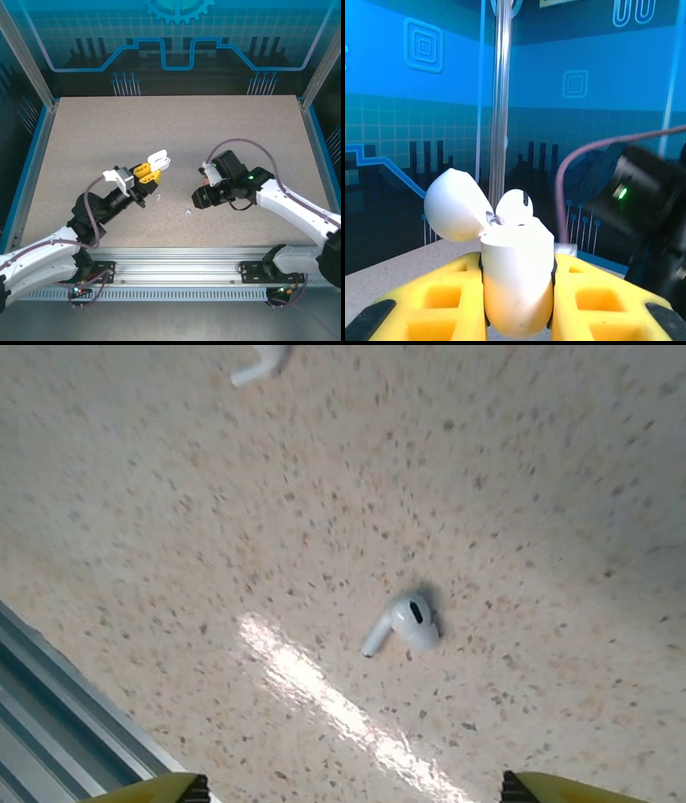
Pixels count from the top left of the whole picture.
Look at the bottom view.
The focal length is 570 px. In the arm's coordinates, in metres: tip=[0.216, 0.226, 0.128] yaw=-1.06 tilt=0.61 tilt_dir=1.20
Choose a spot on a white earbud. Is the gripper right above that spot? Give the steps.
White earbud: at (405, 621)
Where the gripper would land: (487, 686)
Gap right in the image: about -0.027 m
Gap up in the image: about 0.023 m
Image right, in the arm's axes = (cos(yaw), sin(yaw)) = (cos(-1.06), sin(-1.06)) = (0.489, -0.872)
Image up, in the arm's axes = (-sin(yaw), cos(yaw)) = (0.872, 0.489)
Move = gap right * image right + gap up * image up = -0.027 * (0.489, -0.872) + 0.023 * (0.872, 0.489) = (0.007, 0.035) m
Target = tip + move = (0.216, 0.226) + (0.007, 0.035) = (0.223, 0.261) m
Length of the move = sqrt(0.007^2 + 0.035^2) = 0.036 m
Lined up (within 0.02 m)? 0.036 >= 0.02, so no
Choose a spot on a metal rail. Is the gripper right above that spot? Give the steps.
Metal rail: at (14, 672)
Where the gripper would land: (487, 686)
Gap right in the image: about -0.265 m
Gap up in the image: about -0.011 m, after correcting for the viewing angle (in raw pixels, the point is above the landing spot)
Image right, in the arm's axes = (cos(yaw), sin(yaw)) = (cos(-1.06), sin(-1.06)) = (0.489, -0.872)
Image up, in the arm's axes = (-sin(yaw), cos(yaw)) = (0.872, 0.489)
Move = gap right * image right + gap up * image up = -0.265 * (0.489, -0.872) + (-0.011) * (0.872, 0.489) = (-0.139, 0.226) m
Target = tip + move = (0.216, 0.226) + (-0.139, 0.226) = (0.077, 0.452) m
Length of the move = sqrt((-0.139)^2 + 0.226^2) = 0.265 m
Lined up (within 0.02 m)? 0.265 >= 0.02, so no
